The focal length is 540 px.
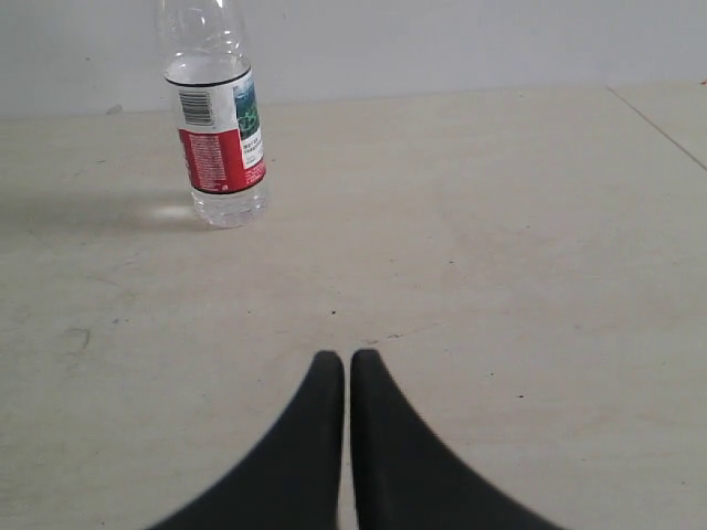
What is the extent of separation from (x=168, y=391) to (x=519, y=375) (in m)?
0.209

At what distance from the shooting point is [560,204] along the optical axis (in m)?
0.468

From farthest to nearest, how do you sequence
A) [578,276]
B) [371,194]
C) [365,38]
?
[365,38] → [371,194] → [578,276]

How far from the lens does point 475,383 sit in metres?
0.321

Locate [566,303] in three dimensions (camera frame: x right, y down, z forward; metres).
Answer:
(0.146, 0.042, 0.373)

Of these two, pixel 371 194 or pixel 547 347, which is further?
pixel 371 194

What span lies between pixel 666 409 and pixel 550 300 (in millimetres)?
95

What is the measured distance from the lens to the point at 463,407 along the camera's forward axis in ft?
1.013

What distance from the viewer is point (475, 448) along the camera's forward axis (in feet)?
0.947

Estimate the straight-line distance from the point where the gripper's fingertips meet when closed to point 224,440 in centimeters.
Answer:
20.5

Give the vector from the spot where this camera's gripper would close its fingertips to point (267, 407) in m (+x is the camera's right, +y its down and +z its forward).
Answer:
(-0.048, 0.064, 0.193)

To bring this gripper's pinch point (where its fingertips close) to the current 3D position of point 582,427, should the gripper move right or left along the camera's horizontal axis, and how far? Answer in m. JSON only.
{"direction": "right", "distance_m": 0.125}

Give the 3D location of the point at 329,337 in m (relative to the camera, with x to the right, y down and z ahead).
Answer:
(-0.014, 0.062, 0.354)

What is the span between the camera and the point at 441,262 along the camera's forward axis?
41.1 centimetres

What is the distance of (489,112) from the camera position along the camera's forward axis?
0.617 meters

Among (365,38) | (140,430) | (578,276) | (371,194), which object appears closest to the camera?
(140,430)

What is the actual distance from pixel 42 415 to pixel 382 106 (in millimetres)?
467

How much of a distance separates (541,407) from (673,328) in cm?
11.6

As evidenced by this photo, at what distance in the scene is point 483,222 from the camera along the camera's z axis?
45.1 centimetres

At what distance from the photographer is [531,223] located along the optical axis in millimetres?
447

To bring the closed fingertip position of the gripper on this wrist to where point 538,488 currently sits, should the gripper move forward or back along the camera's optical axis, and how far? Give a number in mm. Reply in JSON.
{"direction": "forward", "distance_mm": 151}

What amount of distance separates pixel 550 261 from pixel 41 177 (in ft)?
1.549

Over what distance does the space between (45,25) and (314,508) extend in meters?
0.658

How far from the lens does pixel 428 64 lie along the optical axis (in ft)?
2.087

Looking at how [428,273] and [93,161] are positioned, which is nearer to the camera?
[428,273]

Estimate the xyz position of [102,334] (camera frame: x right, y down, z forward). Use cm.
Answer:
(-16.5, 6.1, 36.4)

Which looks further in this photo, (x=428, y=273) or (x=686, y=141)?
(x=686, y=141)
